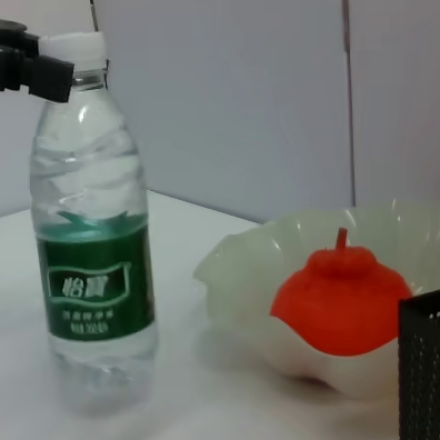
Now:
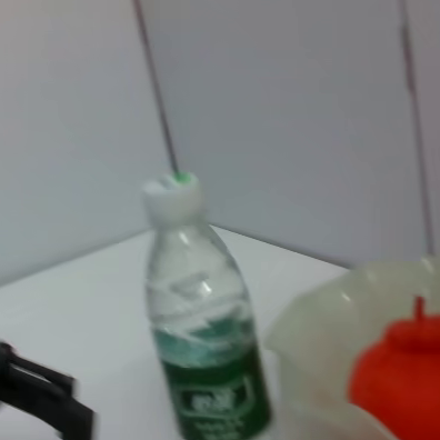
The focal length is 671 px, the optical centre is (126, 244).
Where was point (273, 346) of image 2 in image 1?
[203, 276]
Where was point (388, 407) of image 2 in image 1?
[306, 327]
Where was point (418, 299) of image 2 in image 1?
[342, 231]
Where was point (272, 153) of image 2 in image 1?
[211, 115]
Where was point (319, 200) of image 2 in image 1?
[253, 161]
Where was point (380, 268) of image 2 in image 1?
[306, 215]
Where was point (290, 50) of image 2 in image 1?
[235, 9]
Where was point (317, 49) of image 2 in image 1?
[261, 8]
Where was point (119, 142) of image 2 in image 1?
hidden
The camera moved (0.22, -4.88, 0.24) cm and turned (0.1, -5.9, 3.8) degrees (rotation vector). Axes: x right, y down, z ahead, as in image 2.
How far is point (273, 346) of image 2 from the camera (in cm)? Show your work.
In image 1: (203, 276)
Lens distortion: small
Corrected for the turn = (203, 276) rotated by (-0.1, 5.9, -3.8) degrees = (276, 270)
Shift in y = 270 - 346 = -76 px
Pixels from centre = 270 - 244 = 26 px
Depth = (focal length · move down - pixels from centre · move ahead) / shift = (671 · (-4.88) - 26 · 0.24) / (-76) = (-3274.48 - 6.24) / (-76) = -3280.72 / (-76) = 43.2 cm
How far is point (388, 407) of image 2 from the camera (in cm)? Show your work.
In image 1: (306, 327)
Lens distortion: small
Corrected for the turn = (306, 327) rotated by (-0.1, 5.9, -3.8) degrees = (388, 316)
Shift in y = 316 - 407 = -91 px
Pixels from centre = 316 - 244 = 72 px
Depth = (focal length · move down - pixels from centre · move ahead) / shift = (671 · (-4.88) - 72 · 0.24) / (-91) = (-3274.48 - 17.28) / (-91) = -3291.76 / (-91) = 36.2 cm
